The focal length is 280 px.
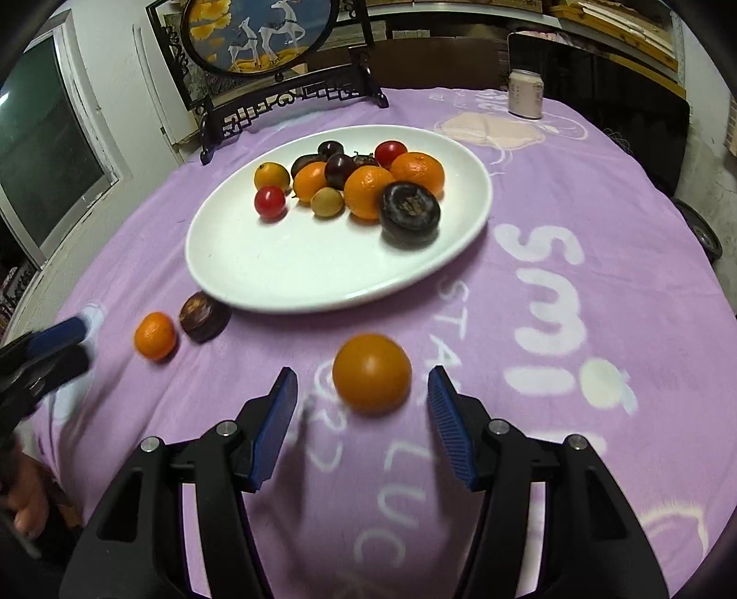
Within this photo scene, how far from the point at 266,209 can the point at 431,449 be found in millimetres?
218

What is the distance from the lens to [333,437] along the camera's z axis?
12.8 cm

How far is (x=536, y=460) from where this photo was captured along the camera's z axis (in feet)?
0.21

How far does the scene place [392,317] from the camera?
165 mm

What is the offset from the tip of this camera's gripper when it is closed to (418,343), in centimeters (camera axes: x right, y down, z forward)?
(2.8, -1.3, 2.3)

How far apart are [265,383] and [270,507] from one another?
0.234 ft

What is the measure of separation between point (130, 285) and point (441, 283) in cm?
31.8

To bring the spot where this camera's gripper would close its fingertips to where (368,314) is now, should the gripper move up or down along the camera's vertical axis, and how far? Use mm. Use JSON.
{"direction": "up", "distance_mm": 28}

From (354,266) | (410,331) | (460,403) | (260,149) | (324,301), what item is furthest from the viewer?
(260,149)

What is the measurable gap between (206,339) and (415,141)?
266mm

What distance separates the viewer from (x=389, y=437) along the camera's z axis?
12.4 centimetres

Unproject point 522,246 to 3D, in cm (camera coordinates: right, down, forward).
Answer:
(11.4, -4.0, 18.1)

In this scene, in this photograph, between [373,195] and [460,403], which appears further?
[373,195]

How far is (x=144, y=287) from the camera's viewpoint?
8.66 inches

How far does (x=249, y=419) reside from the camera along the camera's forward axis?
82mm

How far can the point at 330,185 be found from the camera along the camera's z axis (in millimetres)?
216

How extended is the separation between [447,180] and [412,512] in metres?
0.24

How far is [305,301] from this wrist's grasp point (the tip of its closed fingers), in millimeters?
48

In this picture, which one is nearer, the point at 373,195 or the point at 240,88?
the point at 373,195

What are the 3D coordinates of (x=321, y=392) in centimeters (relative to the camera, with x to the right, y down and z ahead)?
(-2.3, 4.9, 14.4)

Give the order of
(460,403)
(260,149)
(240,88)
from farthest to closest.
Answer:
1. (240,88)
2. (260,149)
3. (460,403)

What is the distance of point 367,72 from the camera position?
432 mm

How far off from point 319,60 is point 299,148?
1.05 metres

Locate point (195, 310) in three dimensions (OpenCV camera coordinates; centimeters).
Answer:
(-11.7, 0.7, 17.0)

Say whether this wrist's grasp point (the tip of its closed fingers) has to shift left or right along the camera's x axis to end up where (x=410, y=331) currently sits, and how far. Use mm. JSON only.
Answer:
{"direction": "right", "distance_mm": 24}

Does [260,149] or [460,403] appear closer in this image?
[460,403]

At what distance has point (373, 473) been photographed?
11.4 cm
